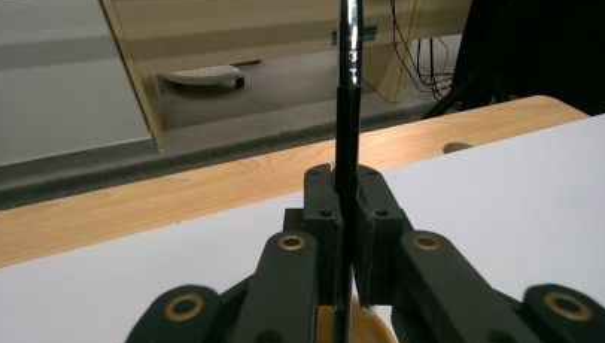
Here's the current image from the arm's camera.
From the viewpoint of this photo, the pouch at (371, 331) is 15.5 centimetres away.
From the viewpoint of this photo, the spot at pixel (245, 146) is 140.6 centimetres away.
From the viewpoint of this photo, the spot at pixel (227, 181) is 36.9 centimetres away.
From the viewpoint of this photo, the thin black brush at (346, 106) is 8.7 centimetres away.
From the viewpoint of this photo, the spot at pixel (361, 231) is 8.6 centimetres away.
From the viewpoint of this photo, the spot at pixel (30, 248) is 30.0 centimetres away.
